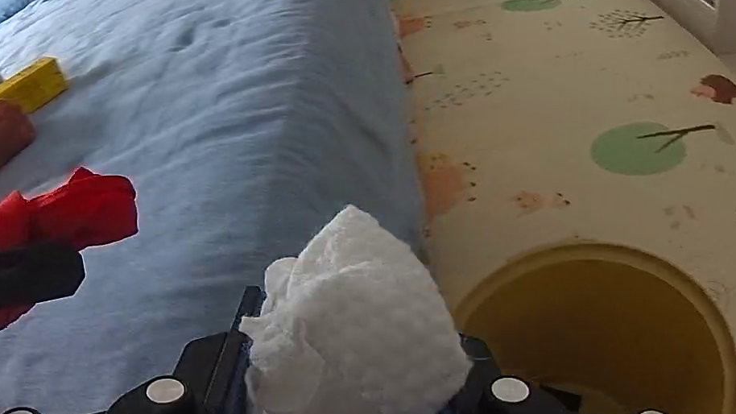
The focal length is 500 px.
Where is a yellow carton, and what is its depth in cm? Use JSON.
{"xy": [19, 88], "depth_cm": 43.3}
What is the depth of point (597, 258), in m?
0.43
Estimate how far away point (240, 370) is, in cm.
9.0
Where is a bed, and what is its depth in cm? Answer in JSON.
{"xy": [213, 84], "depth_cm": 35.0}
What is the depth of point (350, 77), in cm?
42.7
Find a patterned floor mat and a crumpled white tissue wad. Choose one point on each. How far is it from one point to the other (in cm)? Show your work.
Patterned floor mat: pixel (655, 84), depth: about 97.4 cm
Crumpled white tissue wad: pixel (357, 334), depth: about 8.1 cm
Difference in the image plane: about 80.0 cm
Depth difference = 97.4 - 8.1 = 89.3 cm
Straight-line distance = sqrt(difference in the image plane^2 + depth difference^2) = sqrt(80.0^2 + 89.3^2) = 119.9 cm
